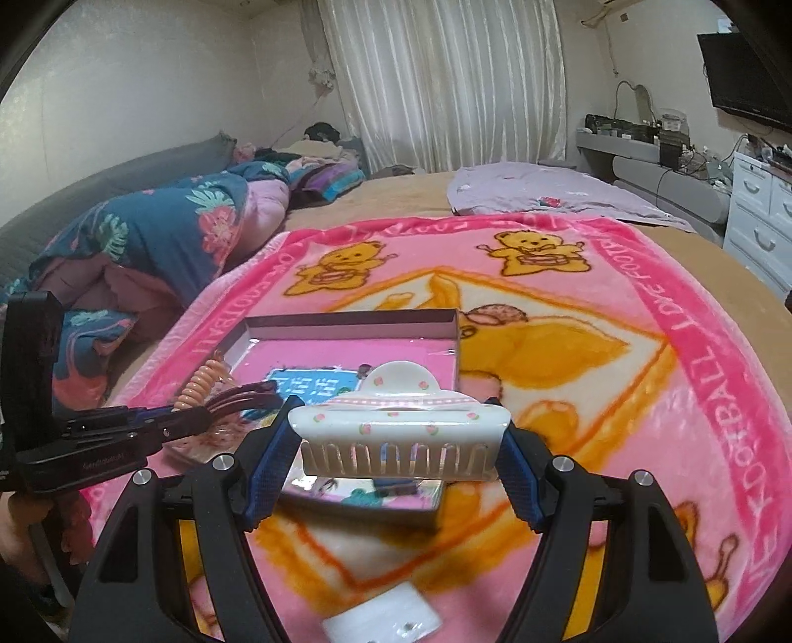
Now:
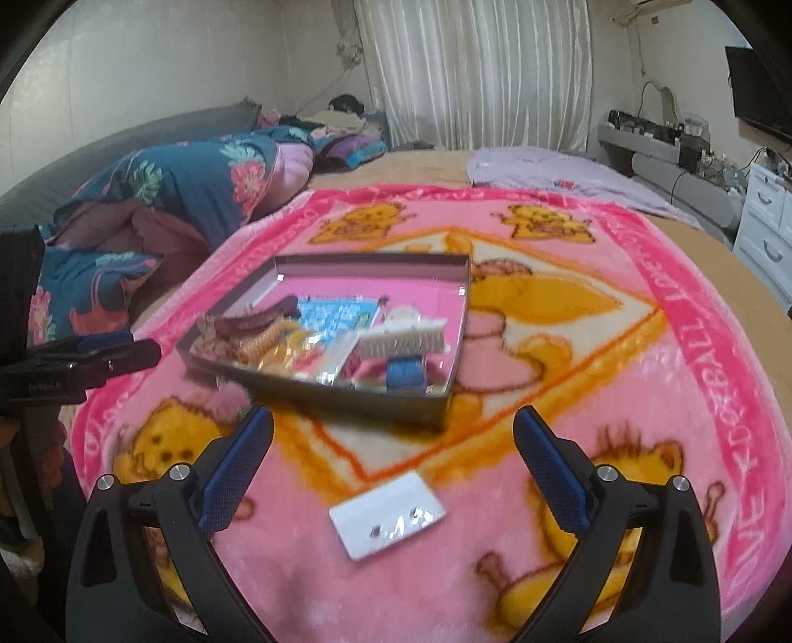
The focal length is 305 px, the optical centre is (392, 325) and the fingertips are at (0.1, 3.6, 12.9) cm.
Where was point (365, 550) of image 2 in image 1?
out of view
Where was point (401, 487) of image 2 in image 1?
[394, 600]
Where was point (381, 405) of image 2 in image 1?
[368, 513]
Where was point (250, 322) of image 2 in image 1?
[225, 400]
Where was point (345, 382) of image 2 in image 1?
[327, 481]
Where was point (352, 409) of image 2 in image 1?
[338, 513]
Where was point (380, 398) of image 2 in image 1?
[363, 510]
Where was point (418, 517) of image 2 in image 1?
[413, 629]
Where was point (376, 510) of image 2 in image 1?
[369, 623]
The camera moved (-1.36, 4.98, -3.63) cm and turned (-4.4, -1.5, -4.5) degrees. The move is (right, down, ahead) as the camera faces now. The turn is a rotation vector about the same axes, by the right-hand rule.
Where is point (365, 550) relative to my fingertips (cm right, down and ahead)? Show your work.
Same point in image 1: out of view, so can't triangulate
Depth ≈ 13.8 cm
Right of the camera ≈ -1.6 cm
Down from the camera ≈ 12.8 cm
From the fingertips = (right, down, depth) - fingertips = (-1.6, 12.8, 13.8) - (0.1, 3.6, 12.9) = (-1.7, 9.2, 0.9) cm
Between the fingers? no
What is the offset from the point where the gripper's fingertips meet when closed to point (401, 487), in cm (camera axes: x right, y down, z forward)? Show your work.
Same point in image 1: (394, 600)
Lens distortion: too large to triangulate
Depth ≈ 17.3 cm
Right of the camera ≈ 0.6 cm
Down from the camera ≈ 10.3 cm
From the fingertips = (right, down, depth) - fingertips = (0.6, 10.3, 17.3) - (0.1, 3.6, 12.9) = (0.5, 6.7, 4.4) cm
Between the fingers? no
